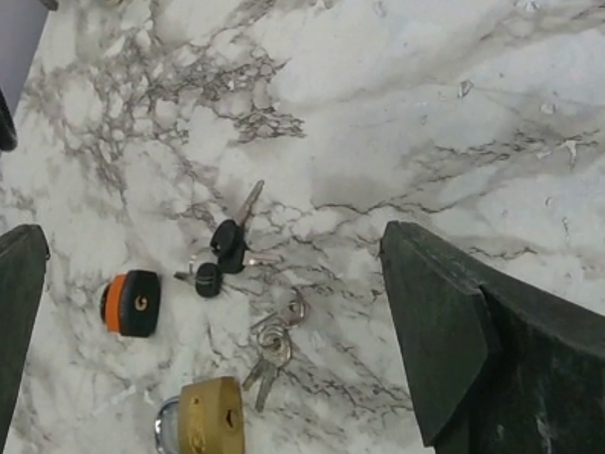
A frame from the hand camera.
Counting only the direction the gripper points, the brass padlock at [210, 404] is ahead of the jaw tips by 2.6 centimeters.
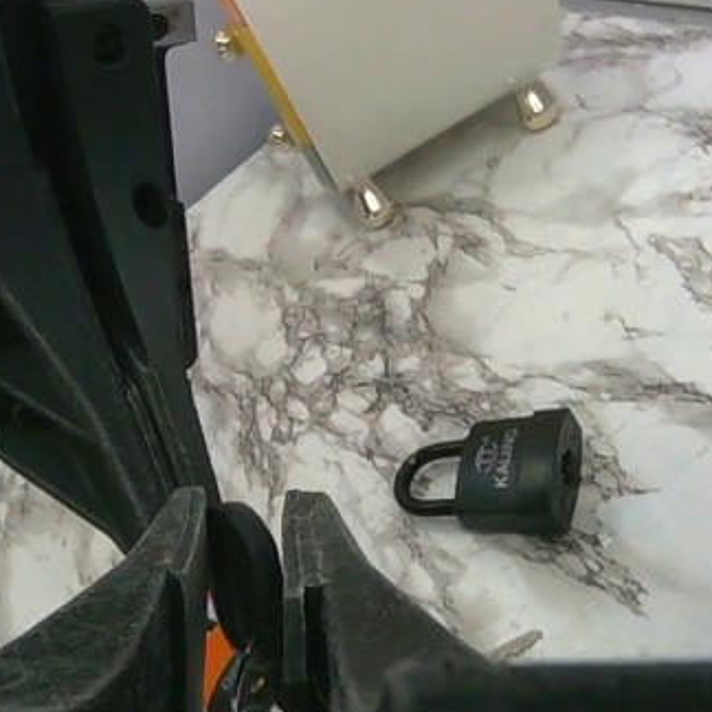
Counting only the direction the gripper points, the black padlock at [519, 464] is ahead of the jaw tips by 13.6 centimeters.
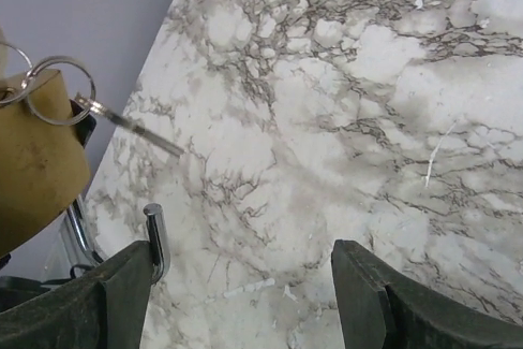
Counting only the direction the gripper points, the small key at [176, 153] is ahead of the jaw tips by 27.2 centimeters.
